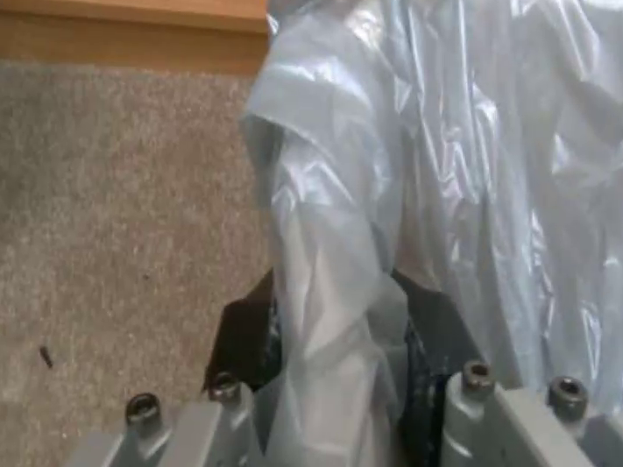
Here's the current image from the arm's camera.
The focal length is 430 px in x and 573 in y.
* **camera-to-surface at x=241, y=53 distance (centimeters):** 43.3
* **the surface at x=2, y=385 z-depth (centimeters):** 31.8
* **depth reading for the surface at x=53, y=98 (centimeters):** 40.5
